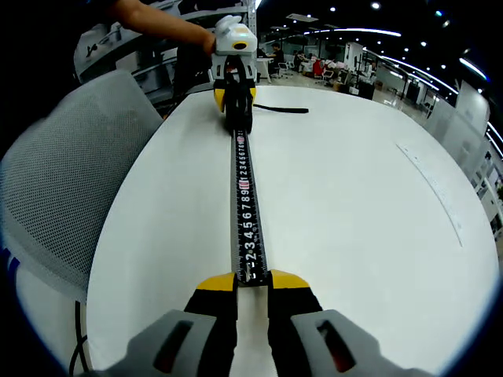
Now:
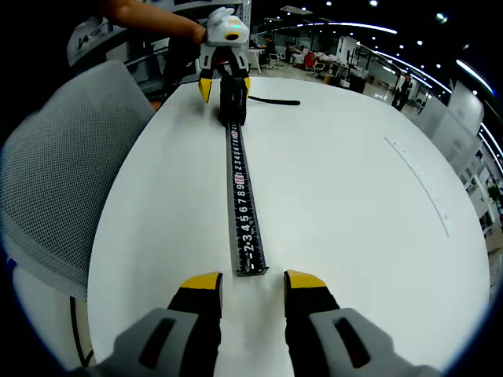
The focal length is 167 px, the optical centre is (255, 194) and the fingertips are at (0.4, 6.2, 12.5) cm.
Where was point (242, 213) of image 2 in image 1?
[245, 219]
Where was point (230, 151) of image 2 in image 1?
[235, 157]
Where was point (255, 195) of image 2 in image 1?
[260, 202]
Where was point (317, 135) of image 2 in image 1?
[326, 143]
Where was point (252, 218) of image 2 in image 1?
[256, 225]
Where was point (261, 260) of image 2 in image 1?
[263, 270]
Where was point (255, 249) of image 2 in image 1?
[258, 258]
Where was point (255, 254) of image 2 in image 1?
[258, 263]
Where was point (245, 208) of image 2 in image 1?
[249, 214]
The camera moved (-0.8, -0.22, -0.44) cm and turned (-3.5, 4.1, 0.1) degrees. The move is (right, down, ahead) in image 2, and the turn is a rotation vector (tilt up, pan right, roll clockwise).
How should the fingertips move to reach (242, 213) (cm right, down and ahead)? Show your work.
Match in image 1: (245, 219)
Lens distortion: small
Without the rotation = (245, 219) rotated by (3.5, -4.1, -0.1) degrees = (233, 209)
Parallax in x = 233 − 242 = -9 px, too small to triangulate
Depth by eye ≈ 15.8 cm
Right of the camera = (x − centre x) × depth / focal length = (242 − 255) × 15.8 / 167 = -1.2 cm
Down from the camera = (y − centre y) × depth / focal length = (213 − 194) × 15.8 / 167 = 1.8 cm
Offset = (right, down, depth) − fingertips = (-1.2, 1.8, 15.8) − (0.4, 6.2, 12.5) = (-1.6, -4.4, 3.3) cm
Between the fingers? no
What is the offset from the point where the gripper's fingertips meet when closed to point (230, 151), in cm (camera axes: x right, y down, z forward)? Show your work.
Match in image 1: (235, 157)
Lens distortion: small
Without the rotation = (235, 157) rotated by (3.5, -4.1, -0.1) degrees = (222, 146)
Parallax in x = 222 − 230 = -8 px, too small to triangulate
Depth by eye ≈ 21.9 cm
Right of the camera ≈ -3.3 cm
Down from the camera ≈ -5.8 cm
Offset = (right, down, depth) − fingertips = (-3.3, -5.8, 21.9) − (0.4, 6.2, 12.5) = (-3.7, -12.0, 9.4) cm
Between the fingers? no
